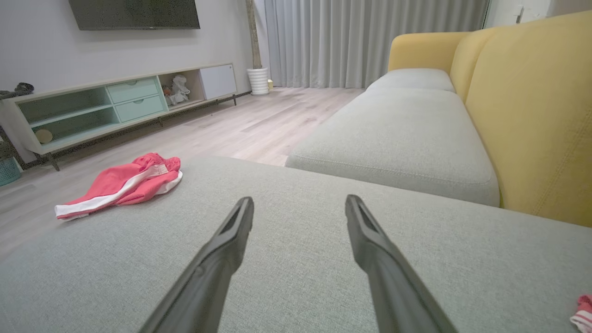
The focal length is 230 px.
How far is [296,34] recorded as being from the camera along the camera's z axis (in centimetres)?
359.0

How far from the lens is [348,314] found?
0.224 m

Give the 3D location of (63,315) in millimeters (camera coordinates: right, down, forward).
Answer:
(-282, 158, 259)

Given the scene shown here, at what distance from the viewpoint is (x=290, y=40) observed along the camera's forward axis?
12.062 feet

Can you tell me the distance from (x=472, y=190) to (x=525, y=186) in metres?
0.096

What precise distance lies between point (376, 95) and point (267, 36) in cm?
342.6

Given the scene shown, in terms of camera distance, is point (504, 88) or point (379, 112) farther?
point (379, 112)

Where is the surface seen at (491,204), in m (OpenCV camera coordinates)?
(0.449, 0.045, 0.509)

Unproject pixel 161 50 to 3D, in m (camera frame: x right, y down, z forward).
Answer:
(-1.407, -1.414, 2.330)

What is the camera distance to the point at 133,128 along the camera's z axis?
2334mm

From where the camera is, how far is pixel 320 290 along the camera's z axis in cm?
24.8

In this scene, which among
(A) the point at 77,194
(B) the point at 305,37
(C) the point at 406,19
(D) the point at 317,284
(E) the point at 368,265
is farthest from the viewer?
(B) the point at 305,37

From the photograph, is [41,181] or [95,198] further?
[41,181]

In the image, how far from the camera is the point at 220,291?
7.1 cm

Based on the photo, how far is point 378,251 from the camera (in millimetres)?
77

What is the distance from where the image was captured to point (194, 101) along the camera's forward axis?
99.87 inches

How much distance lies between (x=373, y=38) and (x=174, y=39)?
257.2 cm

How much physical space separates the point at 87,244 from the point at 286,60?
163.42 inches

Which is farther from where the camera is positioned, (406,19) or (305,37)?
(305,37)

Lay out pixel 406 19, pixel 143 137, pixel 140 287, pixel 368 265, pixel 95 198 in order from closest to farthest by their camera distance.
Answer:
1. pixel 368 265
2. pixel 140 287
3. pixel 95 198
4. pixel 143 137
5. pixel 406 19

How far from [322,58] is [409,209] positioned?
3829 mm

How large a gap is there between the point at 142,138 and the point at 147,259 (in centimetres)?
218.3

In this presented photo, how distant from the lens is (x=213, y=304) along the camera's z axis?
66 millimetres
